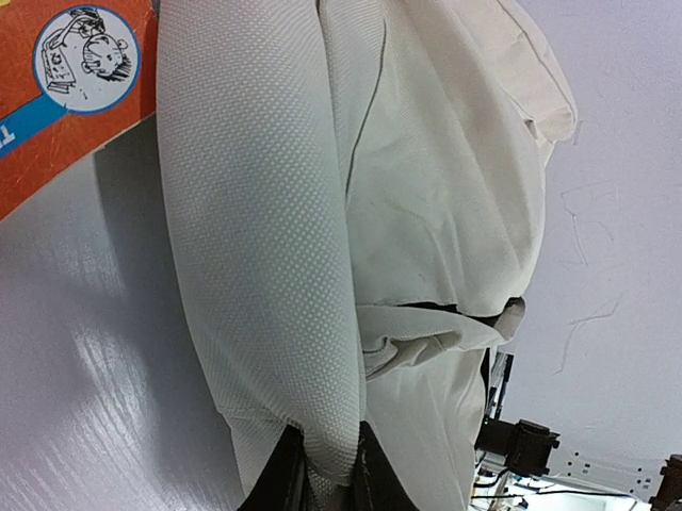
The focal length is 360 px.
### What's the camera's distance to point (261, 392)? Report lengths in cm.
around 7.4 cm

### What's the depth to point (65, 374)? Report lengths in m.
around 0.077 m

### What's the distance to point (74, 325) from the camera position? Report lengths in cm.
around 7.9 cm

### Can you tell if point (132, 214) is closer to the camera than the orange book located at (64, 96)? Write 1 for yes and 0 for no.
0

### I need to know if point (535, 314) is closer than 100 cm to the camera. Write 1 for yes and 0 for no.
1

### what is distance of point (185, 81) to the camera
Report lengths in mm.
around 61 mm

